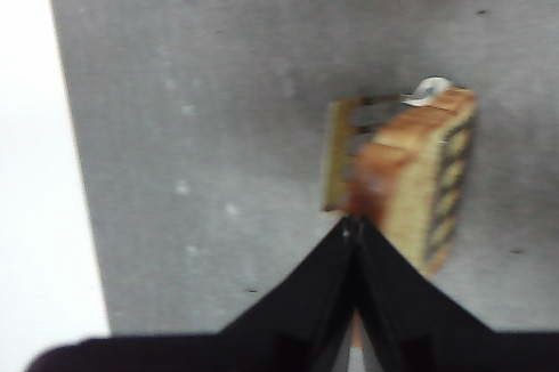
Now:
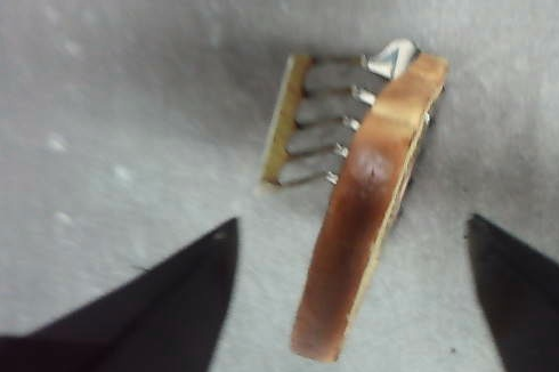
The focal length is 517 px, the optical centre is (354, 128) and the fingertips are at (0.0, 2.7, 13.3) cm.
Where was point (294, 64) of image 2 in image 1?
[339, 108]
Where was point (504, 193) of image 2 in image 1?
[542, 207]
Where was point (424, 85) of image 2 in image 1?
[433, 114]
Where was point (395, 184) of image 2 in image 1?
[391, 197]
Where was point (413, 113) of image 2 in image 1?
[410, 139]
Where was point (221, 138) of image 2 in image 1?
[301, 174]
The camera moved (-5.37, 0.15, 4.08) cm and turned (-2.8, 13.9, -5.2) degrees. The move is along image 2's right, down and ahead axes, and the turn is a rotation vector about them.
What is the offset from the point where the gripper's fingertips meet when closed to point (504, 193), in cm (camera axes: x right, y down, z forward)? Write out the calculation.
Match in image 1: (542, 207)
Lens distortion: small
Without the rotation = (542, 207) rotated by (2.8, -13.9, 5.2) degrees = (402, 188)
Shift in x = 402 - 504 = -102 px
Pixels from centre = 402 - 354 = 48 px
Depth = (focal length × move right - pixels from centre × move ahead) / shift = (517 × (-5.37) - 48 × 4.08) / (-102) = (-2776.29 - 195.84) / (-102) = -2972.13 / (-102) = 29.1 cm
Right of the camera = (x - centre x) × depth / focal length = (504 - 354) × 29.1 / 517 = 8.4 cm
Down from the camera = (y - centre y) × depth / focal length = (193 - 128) × 29.1 / 517 = 3.7 cm
From the fingertips = (right, down, depth) - fingertips = (8.4, 3.7, 29.1) - (0.0, 2.7, 13.3) = (8.4, 1.0, 15.8) cm
Between the fingers? no
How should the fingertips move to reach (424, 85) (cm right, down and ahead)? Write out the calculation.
Match in image 1: (433, 114)
Lens distortion: small
Without the rotation = (433, 114) rotated by (2.8, -13.9, 5.2) degrees = (309, 90)
Shift in x = 309 - 424 = -115 px
Pixels from centre = 309 - 354 = -45 px
Depth = (focal length × move right - pixels from centre × move ahead) / shift = (517 × (-5.37) - (-45) × 4.08) / (-115) = (-2776.29 - (-183.6)) / (-115) = -2592.69 / (-115) = 22.5 cm
Right of the camera = (x - centre x) × depth / focal length = (424 - 354) × 22.5 / 517 = 3.0 cm
Down from the camera = (y - centre y) × depth / focal length = (85 - 128) × 22.5 / 517 = -1.9 cm
From the fingertips = (right, down, depth) - fingertips = (3.0, -1.9, 22.5) - (0.0, 2.7, 13.3) = (3.0, -4.6, 9.2) cm
Between the fingers? no
